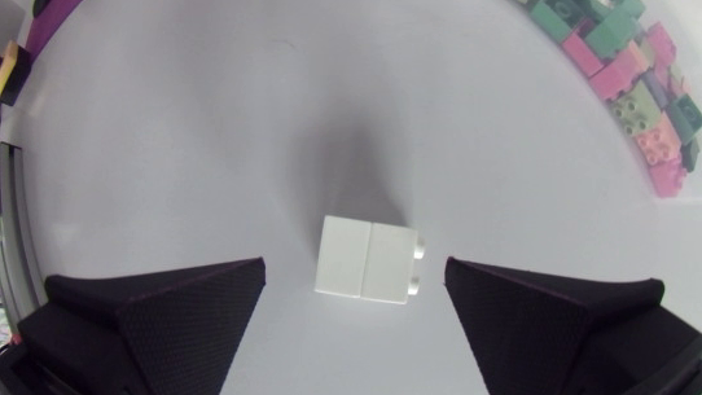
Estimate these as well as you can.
**Question:** What's the camera depth reading for the spot at <466, 213>? A rough figure will do. Spell it out.
**Answer:** fifteen centimetres

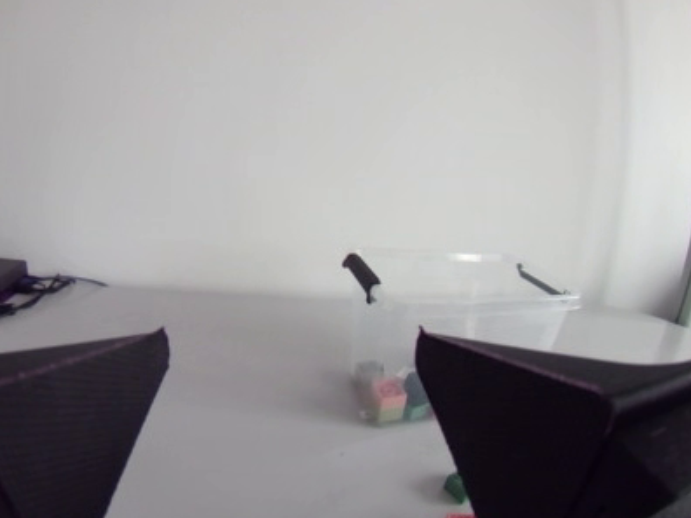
**Question:** What's the camera depth reading for the spot at <46, 13>? A rough figure will do. Spell it out.
**Answer:** fifty-four centimetres

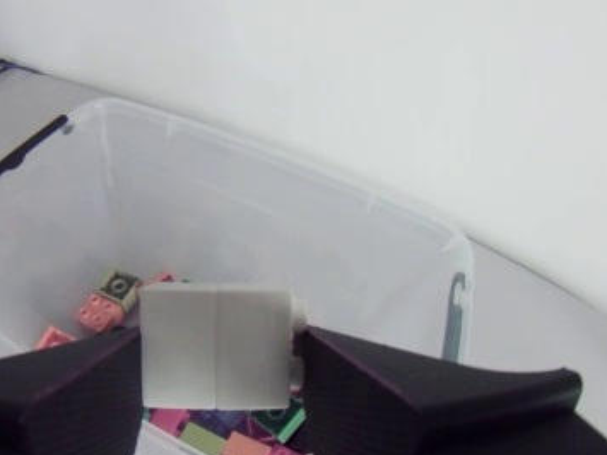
**Question:** What's the camera depth reading for the spot at <409, 298>? A rough figure will do. Spell it out.
**Answer:** twenty-six centimetres

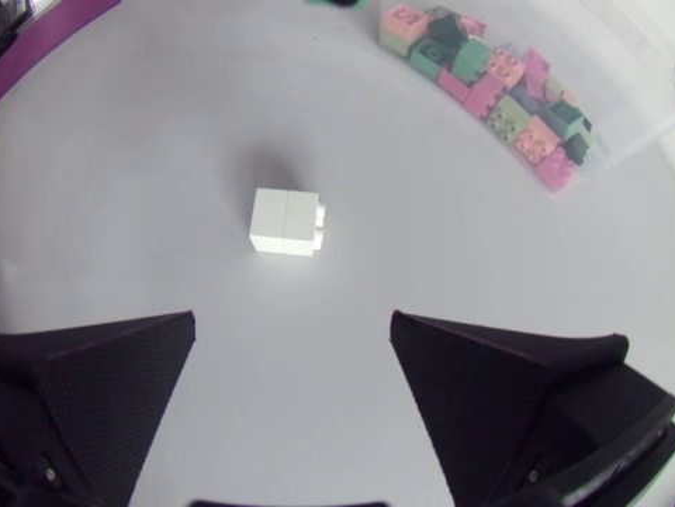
**Question:** What's the camera depth reading for the spot at <450, 124>? A rough figure will do. Spell it out.
**Answer:** twenty-six centimetres

